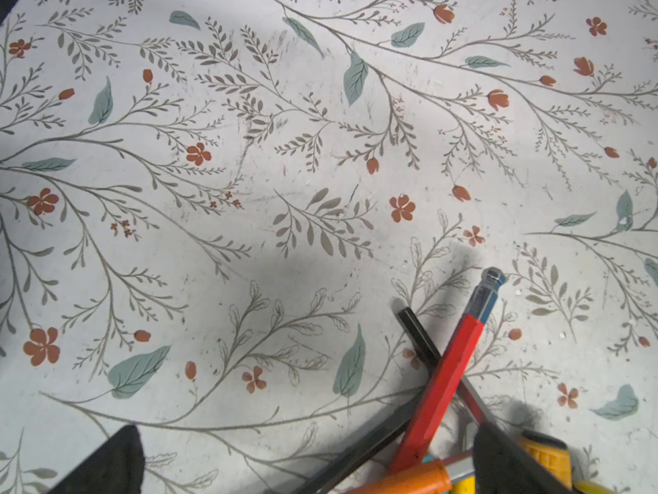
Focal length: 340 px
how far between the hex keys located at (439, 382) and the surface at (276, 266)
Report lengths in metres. 0.10
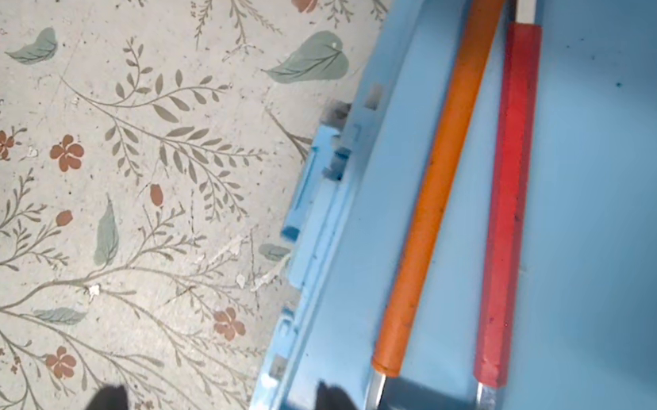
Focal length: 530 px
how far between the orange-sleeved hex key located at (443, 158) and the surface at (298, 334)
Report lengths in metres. 0.09
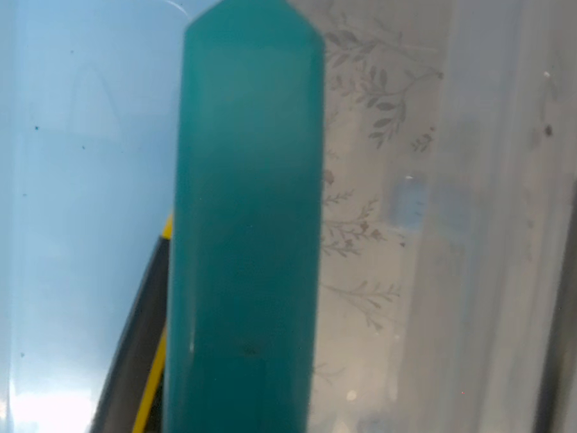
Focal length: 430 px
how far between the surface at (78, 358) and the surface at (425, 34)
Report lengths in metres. 0.20
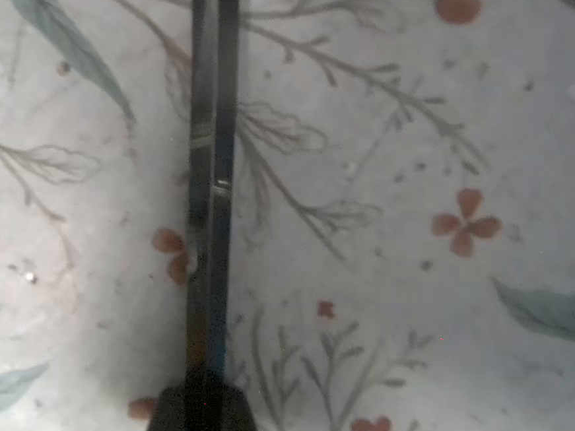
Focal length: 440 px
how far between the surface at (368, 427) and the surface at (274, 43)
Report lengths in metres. 0.08
